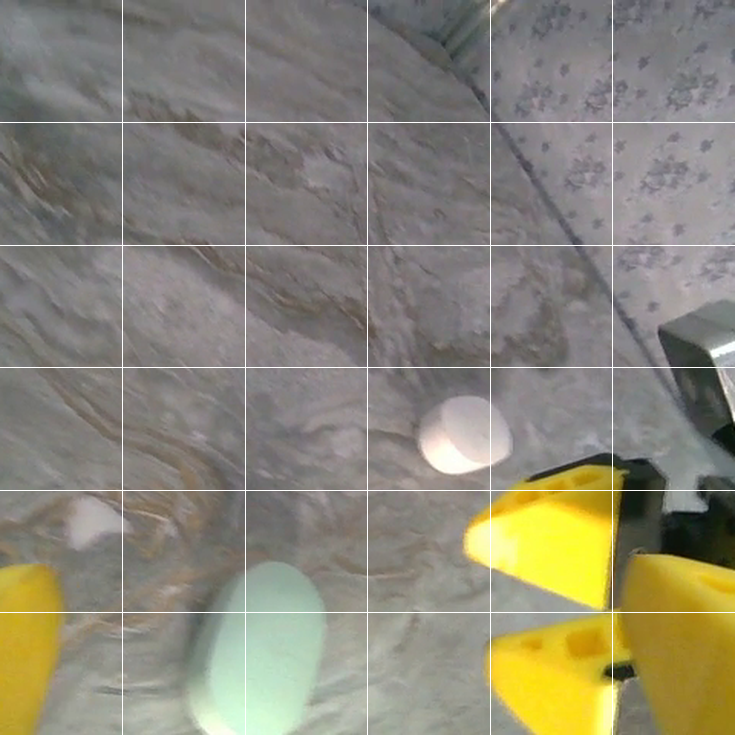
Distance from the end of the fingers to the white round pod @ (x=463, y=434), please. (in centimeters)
24.3 centimeters
